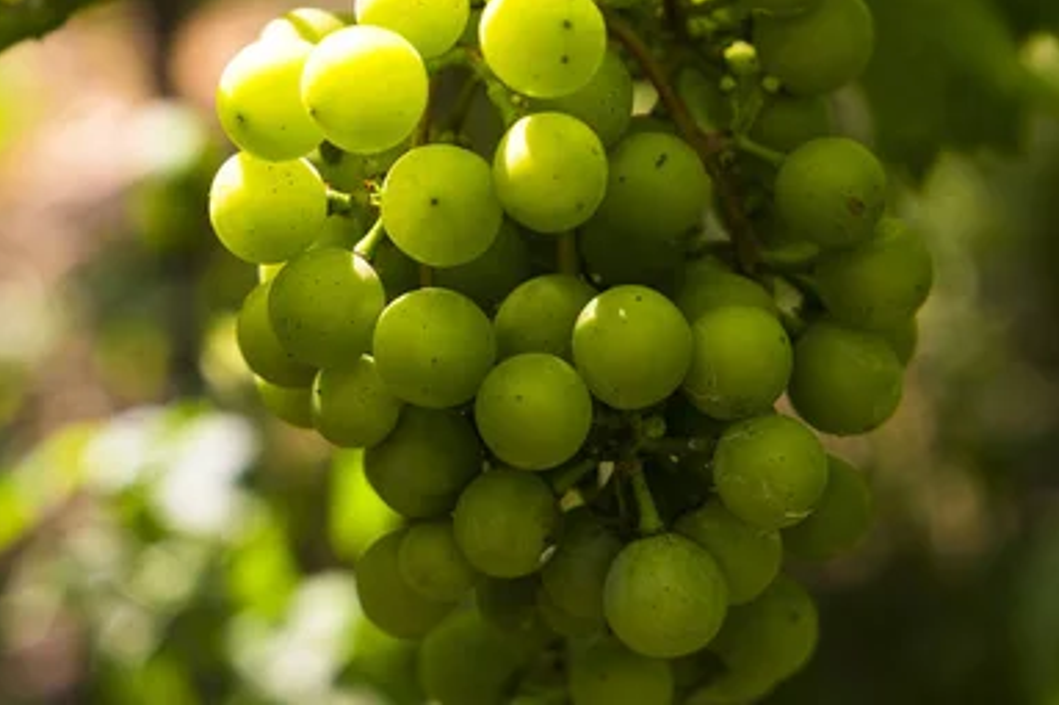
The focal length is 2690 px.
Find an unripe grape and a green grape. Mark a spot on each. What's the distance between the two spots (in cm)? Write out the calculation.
Unripe grape: at (543, 37), depth ≈ 31.3 cm
Green grape: at (664, 595), depth ≈ 32.1 cm
Difference across the image ≈ 6.8 cm
Depth difference = 32.1 - 31.3 = 0.8 cm
Distance = sqrt(difference across the image^2 + depth difference^2) = sqrt(6.8^2 + 0.8^2) = 6.8 cm
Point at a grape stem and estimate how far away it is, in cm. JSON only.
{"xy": [700, 142], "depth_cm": 34.9}
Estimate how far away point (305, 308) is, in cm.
32.7
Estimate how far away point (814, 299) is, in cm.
35.5
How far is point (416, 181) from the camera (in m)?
0.321
